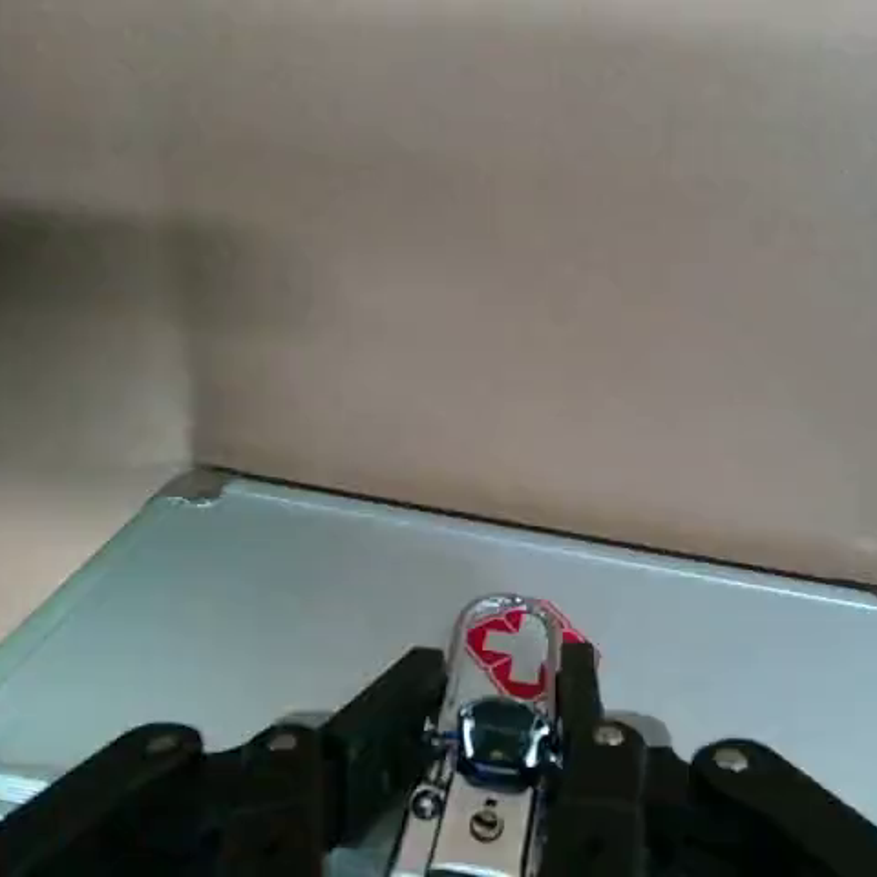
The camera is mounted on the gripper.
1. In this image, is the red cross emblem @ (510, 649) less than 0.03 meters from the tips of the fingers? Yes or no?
Yes
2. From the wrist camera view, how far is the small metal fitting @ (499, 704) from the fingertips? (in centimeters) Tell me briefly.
Right now, the small metal fitting @ (499, 704) is 1.7 centimeters from the gripper tips.
